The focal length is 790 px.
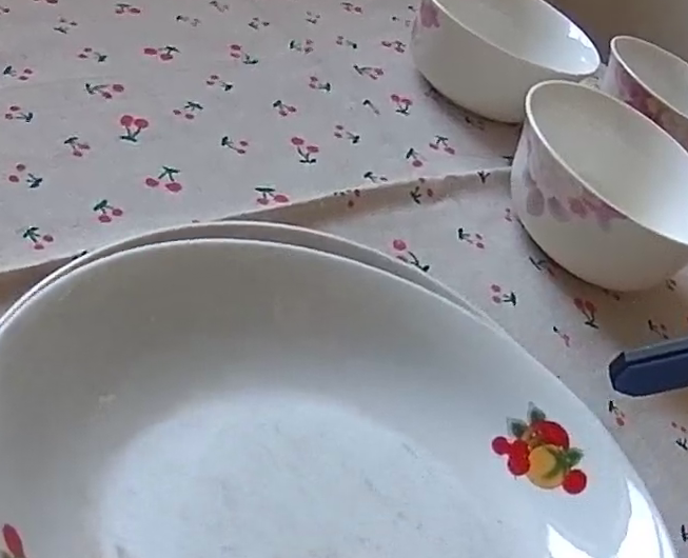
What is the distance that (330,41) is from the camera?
17.09 inches

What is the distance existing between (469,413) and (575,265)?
141 millimetres

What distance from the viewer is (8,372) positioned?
0.15 metres

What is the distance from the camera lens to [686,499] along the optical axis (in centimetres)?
28.1

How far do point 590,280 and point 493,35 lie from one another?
0.19m

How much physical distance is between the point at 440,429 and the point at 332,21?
30.6 cm

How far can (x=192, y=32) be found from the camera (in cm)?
39.2

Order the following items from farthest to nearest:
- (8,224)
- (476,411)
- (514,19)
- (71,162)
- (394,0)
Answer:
(394,0) > (514,19) > (71,162) > (8,224) > (476,411)

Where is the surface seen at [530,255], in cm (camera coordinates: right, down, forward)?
(8.5, -1.2, 35.5)

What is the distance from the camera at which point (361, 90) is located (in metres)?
0.41

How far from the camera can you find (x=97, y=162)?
0.981 ft

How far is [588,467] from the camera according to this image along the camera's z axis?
214 millimetres

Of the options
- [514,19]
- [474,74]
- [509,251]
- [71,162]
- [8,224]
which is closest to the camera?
[8,224]

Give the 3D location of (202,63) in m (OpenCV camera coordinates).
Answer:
(-0.067, -0.107, 0.374)

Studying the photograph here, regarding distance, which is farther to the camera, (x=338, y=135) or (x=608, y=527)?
(x=338, y=135)

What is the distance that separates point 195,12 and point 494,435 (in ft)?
0.97

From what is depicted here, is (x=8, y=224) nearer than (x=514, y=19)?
Yes

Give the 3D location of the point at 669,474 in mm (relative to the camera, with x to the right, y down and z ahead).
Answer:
(131, 73, 287)

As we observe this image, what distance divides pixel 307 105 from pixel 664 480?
235 millimetres

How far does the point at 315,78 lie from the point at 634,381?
0.25 m

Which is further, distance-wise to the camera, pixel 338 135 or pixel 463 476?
pixel 338 135

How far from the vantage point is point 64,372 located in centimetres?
16.4

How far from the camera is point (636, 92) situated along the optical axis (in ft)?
1.42
